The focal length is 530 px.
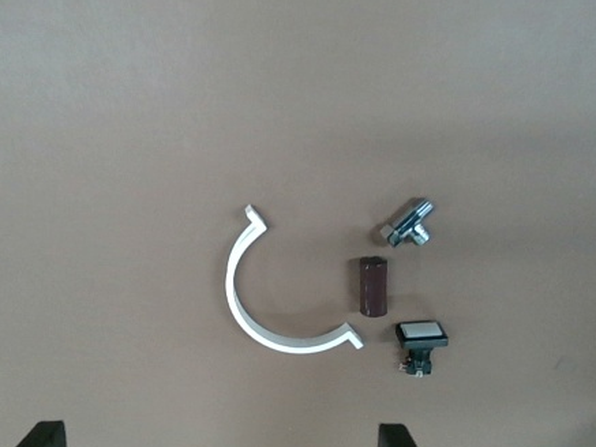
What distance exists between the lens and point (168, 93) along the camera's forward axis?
525 millimetres

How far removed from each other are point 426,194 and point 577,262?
0.194m

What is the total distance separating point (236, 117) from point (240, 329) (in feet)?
0.767

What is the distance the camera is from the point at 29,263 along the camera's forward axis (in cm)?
55.4

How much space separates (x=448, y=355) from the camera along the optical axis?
0.625 meters

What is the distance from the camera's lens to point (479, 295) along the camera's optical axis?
1.998 ft

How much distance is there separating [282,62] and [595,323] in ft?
1.520

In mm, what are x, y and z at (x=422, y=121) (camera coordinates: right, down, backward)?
(125, -103, -555)

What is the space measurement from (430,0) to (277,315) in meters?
0.356

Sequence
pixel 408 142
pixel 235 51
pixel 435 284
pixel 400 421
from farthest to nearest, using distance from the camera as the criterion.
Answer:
pixel 400 421, pixel 435 284, pixel 408 142, pixel 235 51

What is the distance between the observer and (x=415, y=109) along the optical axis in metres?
0.552

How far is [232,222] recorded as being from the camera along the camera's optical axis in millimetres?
563

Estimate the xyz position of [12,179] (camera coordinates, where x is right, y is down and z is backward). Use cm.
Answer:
(-29.7, -4.7, -53.1)

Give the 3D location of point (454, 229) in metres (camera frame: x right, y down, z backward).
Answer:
(0.168, 0.007, -0.587)

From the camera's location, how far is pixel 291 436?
634mm

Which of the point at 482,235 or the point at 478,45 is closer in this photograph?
the point at 478,45

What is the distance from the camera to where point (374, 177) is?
565mm

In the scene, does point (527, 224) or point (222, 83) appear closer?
point (222, 83)

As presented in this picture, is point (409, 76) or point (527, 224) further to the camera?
point (527, 224)

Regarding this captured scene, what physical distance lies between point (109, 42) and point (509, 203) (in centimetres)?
44.3

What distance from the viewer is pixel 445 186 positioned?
0.574 metres

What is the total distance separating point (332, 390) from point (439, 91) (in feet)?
1.158

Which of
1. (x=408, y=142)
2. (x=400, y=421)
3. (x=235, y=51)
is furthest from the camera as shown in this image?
(x=400, y=421)
